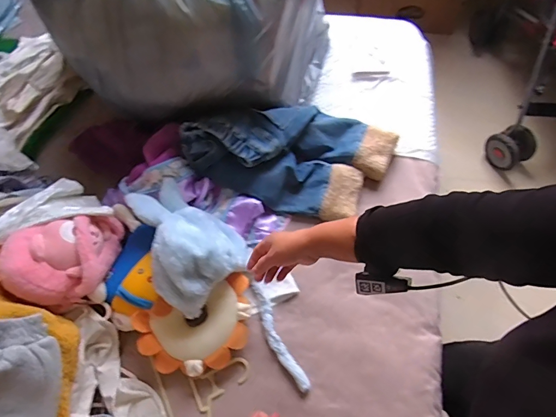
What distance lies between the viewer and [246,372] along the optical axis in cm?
72.8

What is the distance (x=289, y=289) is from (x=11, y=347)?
44.6 centimetres

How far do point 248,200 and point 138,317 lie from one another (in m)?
0.305

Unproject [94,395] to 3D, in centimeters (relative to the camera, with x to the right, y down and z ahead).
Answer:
(-33.1, 34.1, 72.0)

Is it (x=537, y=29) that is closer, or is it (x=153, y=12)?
(x=153, y=12)

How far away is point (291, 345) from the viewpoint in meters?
0.744

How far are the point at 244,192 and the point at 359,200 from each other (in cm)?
25.6

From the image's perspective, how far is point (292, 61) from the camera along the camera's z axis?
82.8cm

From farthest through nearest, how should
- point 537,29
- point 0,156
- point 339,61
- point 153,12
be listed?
point 537,29 → point 339,61 → point 0,156 → point 153,12

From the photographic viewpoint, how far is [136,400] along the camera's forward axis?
0.717m

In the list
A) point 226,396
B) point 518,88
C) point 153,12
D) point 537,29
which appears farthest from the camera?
point 518,88

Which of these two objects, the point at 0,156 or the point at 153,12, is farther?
the point at 0,156

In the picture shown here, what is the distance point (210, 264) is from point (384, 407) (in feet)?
1.356

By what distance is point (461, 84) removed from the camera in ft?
4.647

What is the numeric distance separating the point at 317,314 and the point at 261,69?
50.0 centimetres

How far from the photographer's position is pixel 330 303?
771mm

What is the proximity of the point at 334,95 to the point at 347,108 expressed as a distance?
0.049 metres

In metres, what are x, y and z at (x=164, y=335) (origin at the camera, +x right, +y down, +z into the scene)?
(-0.207, 0.235, 0.717)

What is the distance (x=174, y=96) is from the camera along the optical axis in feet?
2.511

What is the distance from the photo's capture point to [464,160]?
1.402 metres

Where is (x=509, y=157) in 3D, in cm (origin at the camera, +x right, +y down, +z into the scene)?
(81.5, -18.0, 126.4)

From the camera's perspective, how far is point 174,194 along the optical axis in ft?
2.480

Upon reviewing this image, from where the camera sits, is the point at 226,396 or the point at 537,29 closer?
the point at 226,396
